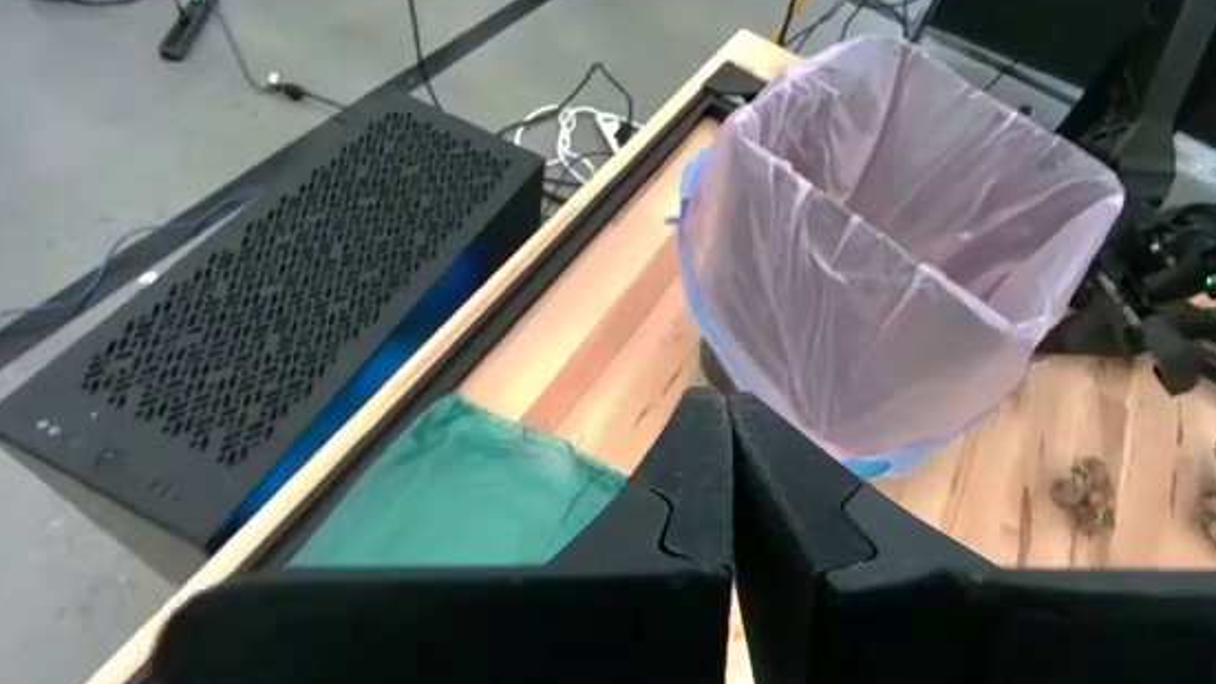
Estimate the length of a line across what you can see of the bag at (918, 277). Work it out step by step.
True size ~ 20.2 cm
Edges: (712, 149), (1034, 350)
Size in pixels = sqrt((1034 - 712)**2 + (350 - 149)**2) = 380 px
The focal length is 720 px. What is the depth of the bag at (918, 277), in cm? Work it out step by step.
Distance from the camera = focal length * true size / size in pixels = 720 * 20.2 / 380 = 38.3 cm
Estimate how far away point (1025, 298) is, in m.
0.422
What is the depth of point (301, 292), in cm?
78.1
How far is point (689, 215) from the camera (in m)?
0.453
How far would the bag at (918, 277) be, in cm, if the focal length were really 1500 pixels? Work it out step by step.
Distance from the camera = focal length * true size / size in pixels = 1500 * 20.2 / 380 = 79.7 cm
